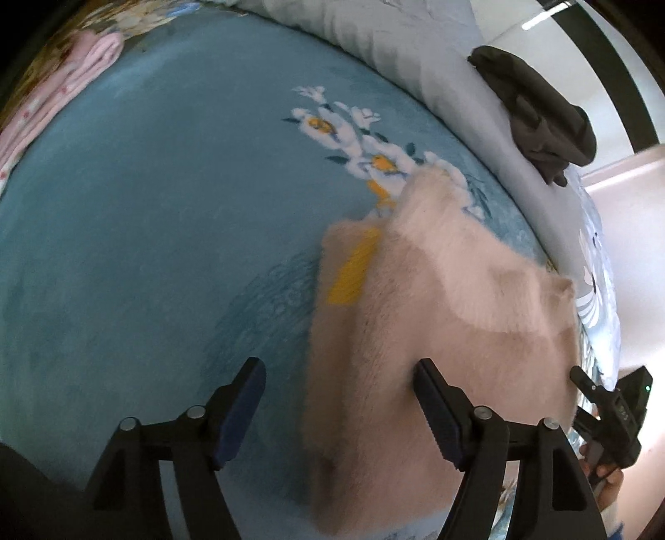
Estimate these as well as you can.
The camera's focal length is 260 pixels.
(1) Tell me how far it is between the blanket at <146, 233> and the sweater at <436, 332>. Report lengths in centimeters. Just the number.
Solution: 19
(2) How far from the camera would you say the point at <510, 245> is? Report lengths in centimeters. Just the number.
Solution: 29
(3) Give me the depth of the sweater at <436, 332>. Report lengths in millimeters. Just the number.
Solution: 136
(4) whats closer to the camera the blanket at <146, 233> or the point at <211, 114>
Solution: blanket at <146, 233>
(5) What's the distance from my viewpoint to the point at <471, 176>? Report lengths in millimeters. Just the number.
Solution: 270
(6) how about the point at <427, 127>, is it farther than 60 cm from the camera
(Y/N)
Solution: N
